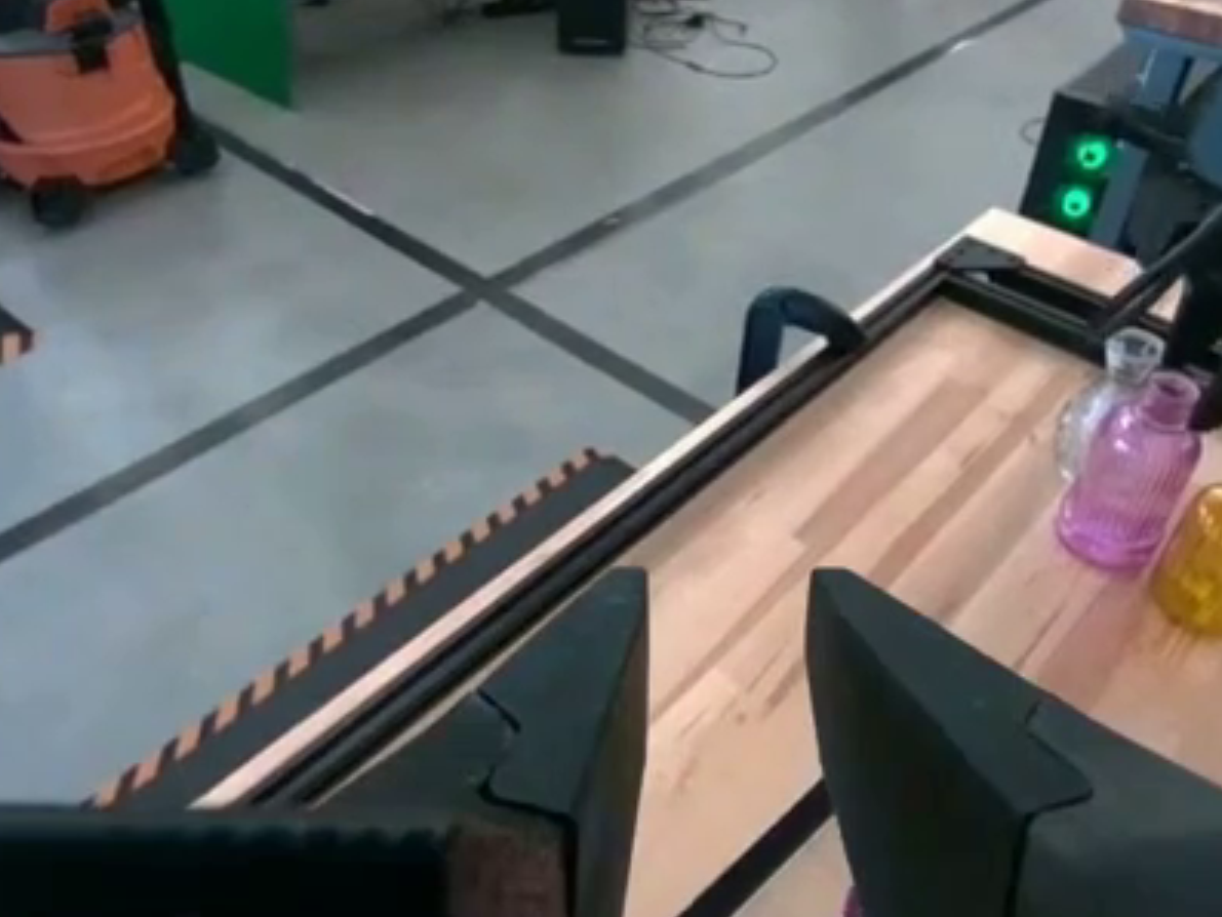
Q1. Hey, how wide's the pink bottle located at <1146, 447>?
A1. About 2.3 inches across.

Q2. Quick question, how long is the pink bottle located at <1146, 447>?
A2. 5.1 inches or so.

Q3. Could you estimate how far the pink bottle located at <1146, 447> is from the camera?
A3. Approximately 23.5 inches.

